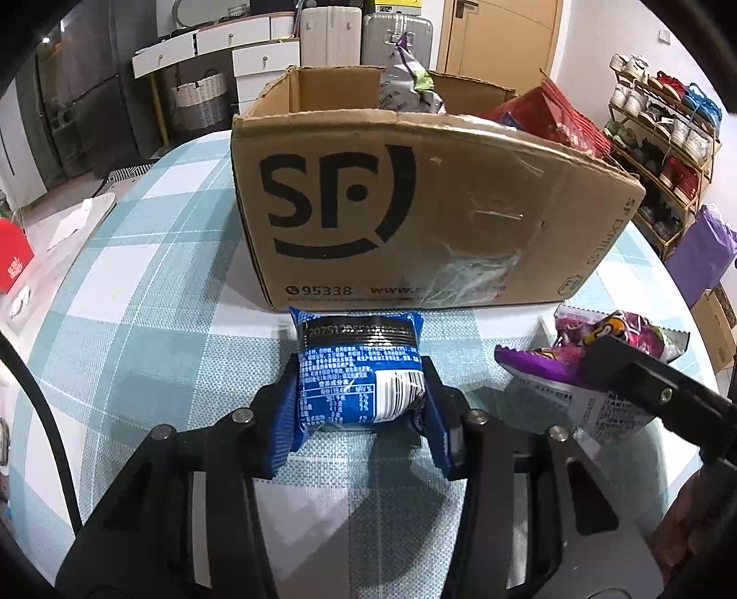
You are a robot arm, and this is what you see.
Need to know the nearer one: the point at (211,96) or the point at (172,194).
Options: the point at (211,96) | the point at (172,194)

the point at (172,194)

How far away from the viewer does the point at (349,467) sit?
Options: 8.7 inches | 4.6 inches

4.6 inches

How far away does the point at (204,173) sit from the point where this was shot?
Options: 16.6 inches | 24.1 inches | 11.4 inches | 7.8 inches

11.4 inches

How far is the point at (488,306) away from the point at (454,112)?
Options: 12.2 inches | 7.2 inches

7.2 inches

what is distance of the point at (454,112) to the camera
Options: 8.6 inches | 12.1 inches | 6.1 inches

8.6 inches

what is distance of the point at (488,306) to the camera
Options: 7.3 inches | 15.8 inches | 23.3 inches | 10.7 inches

7.3 inches

